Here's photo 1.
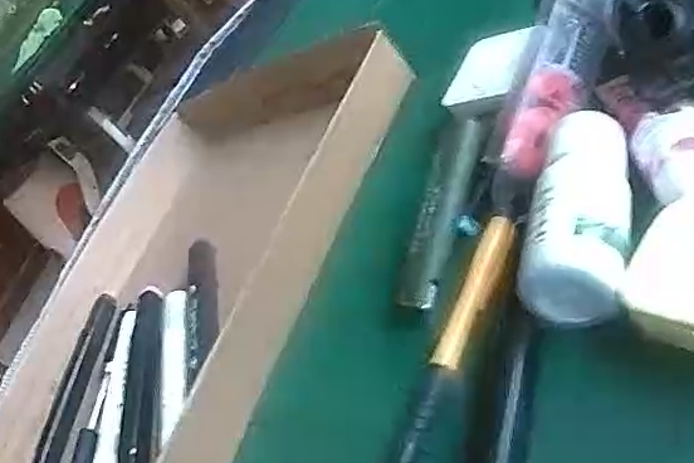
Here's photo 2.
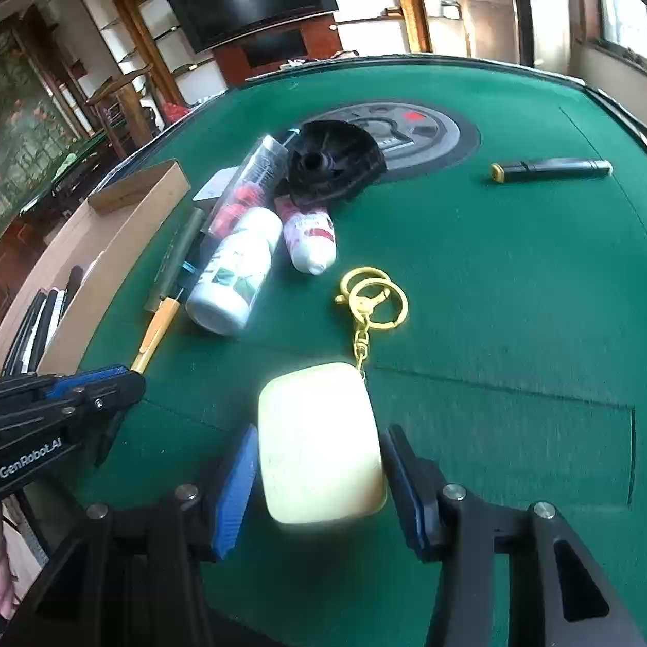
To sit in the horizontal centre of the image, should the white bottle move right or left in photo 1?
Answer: left
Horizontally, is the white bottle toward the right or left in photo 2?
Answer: left
